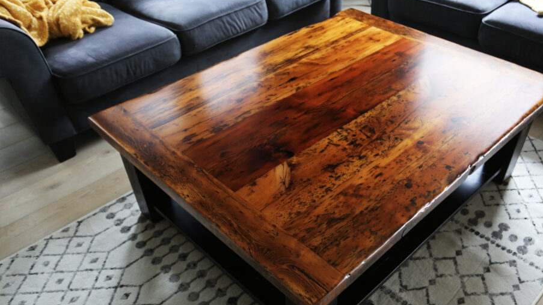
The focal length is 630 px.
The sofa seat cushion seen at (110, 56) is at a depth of 2.6 metres.
